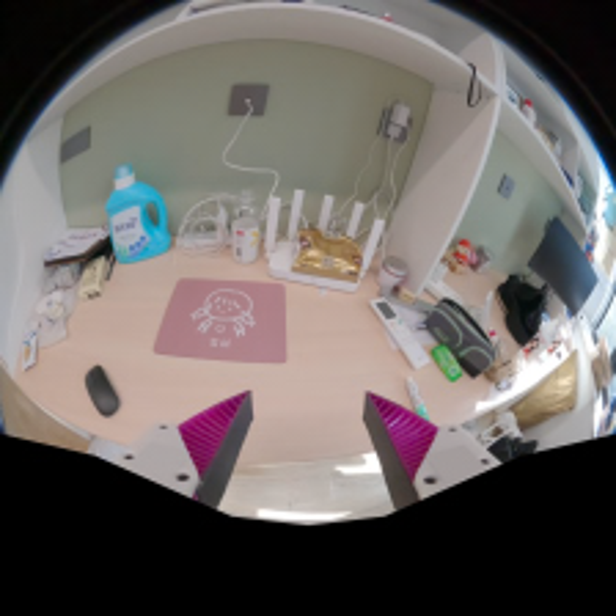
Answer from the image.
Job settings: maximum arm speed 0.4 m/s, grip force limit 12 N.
### From where the camera sits, does the point at (251,259) lie nearer than the point at (334,444)?
no

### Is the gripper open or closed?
It is open.

### I'd like the distance from the camera to the blue bottle located at (133,215).
The distance from the camera to the blue bottle located at (133,215) is 44 cm.

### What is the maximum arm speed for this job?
0.4 m/s

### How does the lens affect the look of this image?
It is a wide fisheye view, with curved lines and dark corners around the scene.

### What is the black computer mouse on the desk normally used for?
It is used to move the pointer and click on things on a computer.

### Give me the depth of the point at (185,314).
The point at (185,314) has a depth from the camera of 46 cm.

